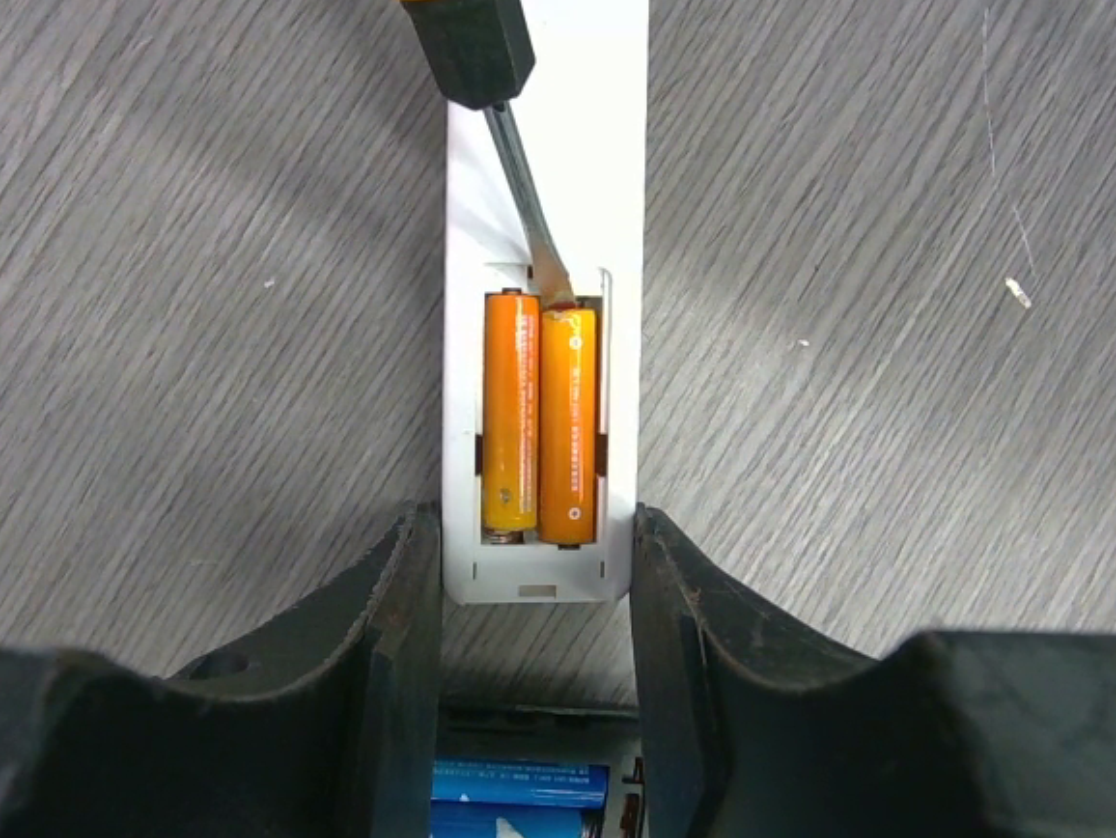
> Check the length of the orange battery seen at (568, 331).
4.2 cm
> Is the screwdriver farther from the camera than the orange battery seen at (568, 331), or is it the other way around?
The orange battery
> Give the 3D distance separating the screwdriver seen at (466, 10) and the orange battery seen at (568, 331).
5.9 cm
